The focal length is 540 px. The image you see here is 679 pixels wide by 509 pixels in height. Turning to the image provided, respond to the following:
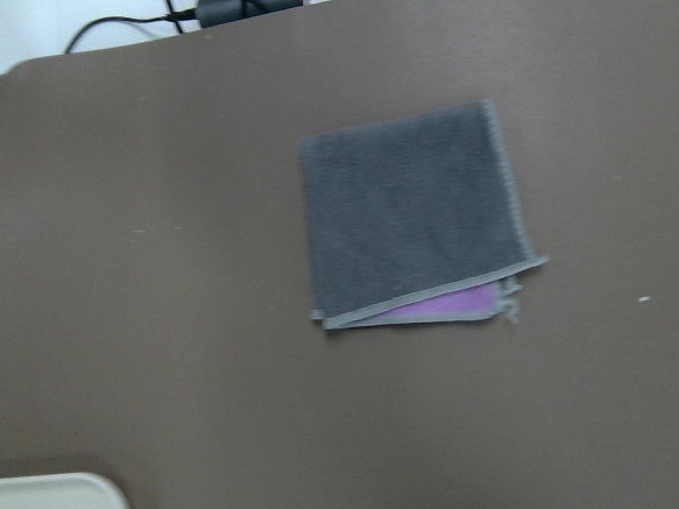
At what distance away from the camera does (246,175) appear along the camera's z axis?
35.6 centimetres

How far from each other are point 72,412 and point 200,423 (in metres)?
0.090

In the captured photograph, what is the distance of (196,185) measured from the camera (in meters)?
0.361

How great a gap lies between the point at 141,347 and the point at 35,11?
38.2cm

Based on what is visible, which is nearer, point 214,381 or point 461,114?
point 461,114

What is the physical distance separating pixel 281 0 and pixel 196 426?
32.1cm

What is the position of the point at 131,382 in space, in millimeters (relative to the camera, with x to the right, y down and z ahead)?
(-135, 83, 354)

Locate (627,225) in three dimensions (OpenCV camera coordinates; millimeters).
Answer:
(167, -17, 309)

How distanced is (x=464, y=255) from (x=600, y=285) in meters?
0.080

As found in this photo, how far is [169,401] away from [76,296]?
9.7 centimetres

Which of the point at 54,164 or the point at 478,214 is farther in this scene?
the point at 54,164

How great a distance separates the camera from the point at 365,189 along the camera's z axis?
1.083 feet

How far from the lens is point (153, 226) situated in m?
0.364

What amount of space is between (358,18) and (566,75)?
138 millimetres

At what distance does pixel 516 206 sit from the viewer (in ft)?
1.039

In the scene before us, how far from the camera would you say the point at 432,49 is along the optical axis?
0.341 metres

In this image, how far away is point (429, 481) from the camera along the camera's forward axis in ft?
1.028

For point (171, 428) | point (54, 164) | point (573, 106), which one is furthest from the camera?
point (54, 164)

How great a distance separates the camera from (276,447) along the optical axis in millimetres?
332

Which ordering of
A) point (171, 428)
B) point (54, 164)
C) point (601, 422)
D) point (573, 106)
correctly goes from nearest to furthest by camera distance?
point (601, 422)
point (573, 106)
point (171, 428)
point (54, 164)

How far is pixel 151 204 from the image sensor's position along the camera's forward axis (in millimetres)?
366

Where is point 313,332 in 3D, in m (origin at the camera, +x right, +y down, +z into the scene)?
(-0.016, 0.049, 0.336)
